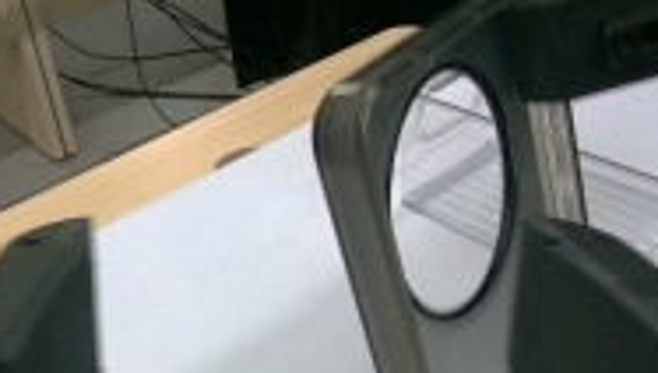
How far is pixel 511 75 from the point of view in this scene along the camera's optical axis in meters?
0.179

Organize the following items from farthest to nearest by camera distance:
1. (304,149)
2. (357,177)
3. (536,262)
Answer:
1. (304,149)
2. (357,177)
3. (536,262)

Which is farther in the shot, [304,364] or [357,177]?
[304,364]

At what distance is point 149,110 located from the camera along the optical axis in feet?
6.637

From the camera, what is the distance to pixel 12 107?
1928 millimetres

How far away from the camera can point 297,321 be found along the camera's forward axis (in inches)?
14.48

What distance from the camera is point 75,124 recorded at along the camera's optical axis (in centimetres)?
198.4

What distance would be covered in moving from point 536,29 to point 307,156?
32.4 centimetres

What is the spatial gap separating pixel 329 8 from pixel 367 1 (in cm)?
7.9

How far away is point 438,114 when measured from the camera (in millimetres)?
427

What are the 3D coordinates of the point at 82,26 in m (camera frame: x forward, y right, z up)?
(2.039, -0.672, 0.436)

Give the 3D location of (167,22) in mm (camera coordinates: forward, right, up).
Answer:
(2045, -439, 440)

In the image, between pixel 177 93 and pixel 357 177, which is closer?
pixel 357 177

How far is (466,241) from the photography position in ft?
1.346

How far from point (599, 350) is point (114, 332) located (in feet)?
1.042

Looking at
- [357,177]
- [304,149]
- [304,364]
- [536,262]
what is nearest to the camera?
[536,262]

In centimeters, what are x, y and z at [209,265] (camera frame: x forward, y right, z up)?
(40.5, -6.5, -4.3)

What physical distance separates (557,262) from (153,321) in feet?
1.006

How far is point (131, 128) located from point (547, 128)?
1848 mm

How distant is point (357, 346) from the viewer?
0.353 m

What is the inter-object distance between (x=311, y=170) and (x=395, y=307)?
340 mm

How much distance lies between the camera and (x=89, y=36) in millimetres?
2080
